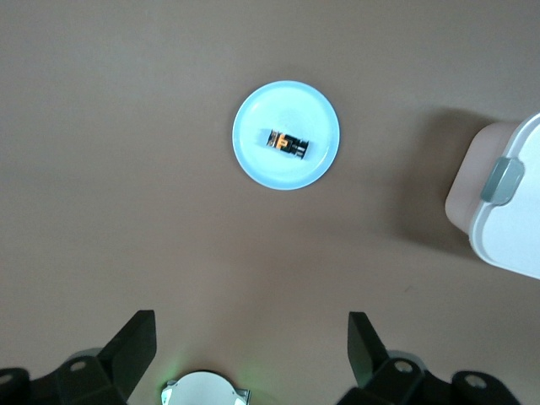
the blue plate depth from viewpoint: 56.5 centimeters
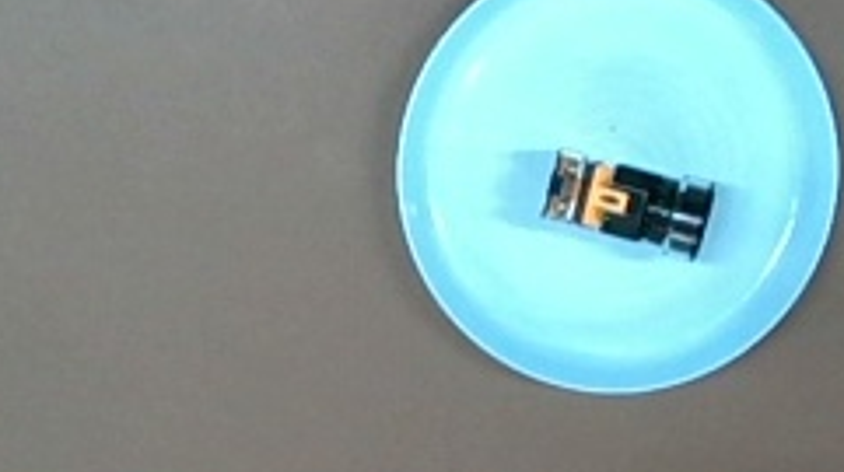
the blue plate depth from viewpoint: 57.0 centimeters
